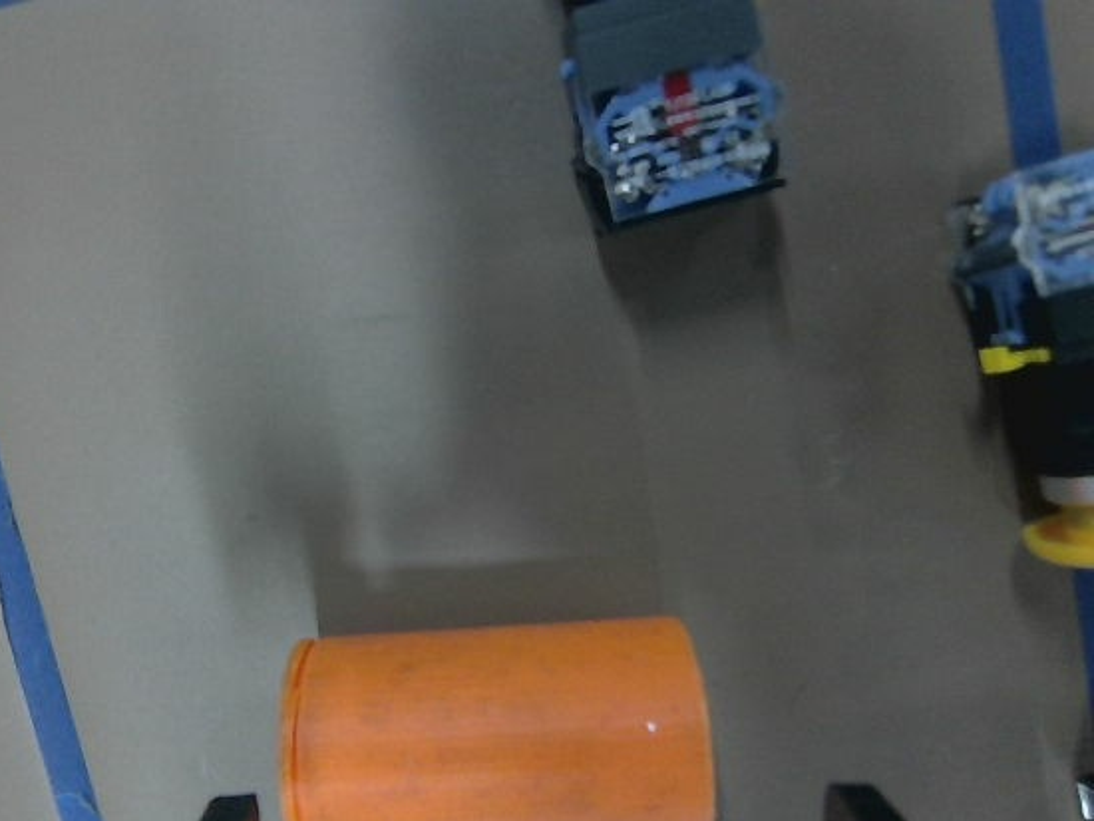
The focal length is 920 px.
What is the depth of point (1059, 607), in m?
0.204
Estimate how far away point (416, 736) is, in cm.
17.1
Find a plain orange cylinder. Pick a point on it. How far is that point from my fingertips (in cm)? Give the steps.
Where the fingertips would meet: pixel (534, 811), depth: about 16.0 cm
Plain orange cylinder: pixel (500, 766), depth: about 16.9 cm
Ahead = object depth - fingertip depth = 16.9 - 16.0 = 0.9 cm
Right of the fingertips: about -0.6 cm
Down from the fingertips: about -0.5 cm
Distance = sqrt(ahead^2 + right^2 + down^2) = sqrt(0.9^2 + (-0.6)^2 + (-0.5)^2) = 1.2 cm
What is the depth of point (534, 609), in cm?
20.9
